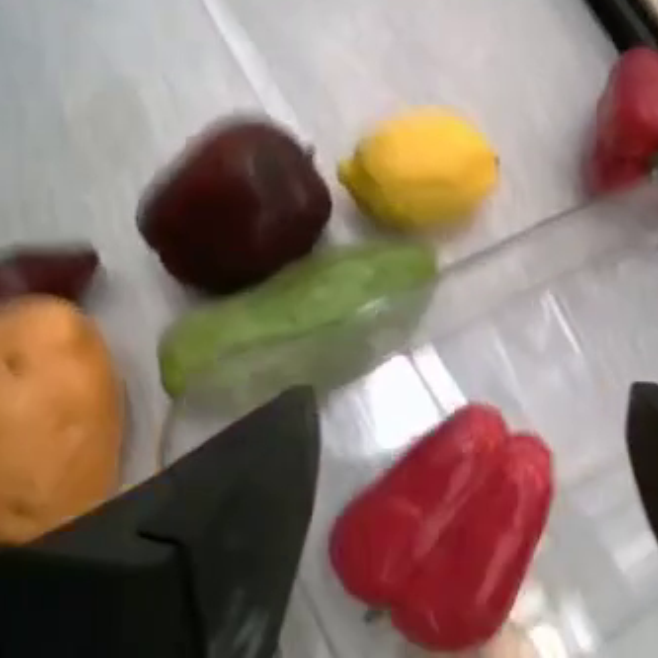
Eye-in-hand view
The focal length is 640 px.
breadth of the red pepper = 78 millimeters
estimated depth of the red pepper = 220 millimeters
